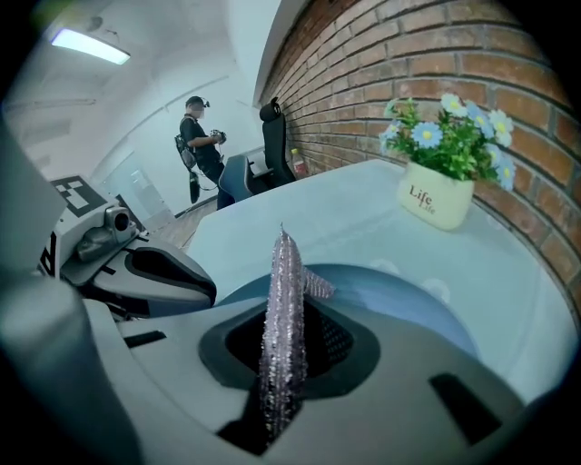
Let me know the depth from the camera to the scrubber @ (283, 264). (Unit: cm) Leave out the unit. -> 9.0
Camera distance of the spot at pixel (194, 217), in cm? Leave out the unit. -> 246.9
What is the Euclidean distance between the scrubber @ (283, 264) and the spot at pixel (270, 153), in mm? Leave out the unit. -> 1373
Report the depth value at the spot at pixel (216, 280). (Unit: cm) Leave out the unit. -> 18.0
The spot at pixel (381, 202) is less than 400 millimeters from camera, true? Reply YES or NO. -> YES
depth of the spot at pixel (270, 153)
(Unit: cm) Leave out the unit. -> 121.5
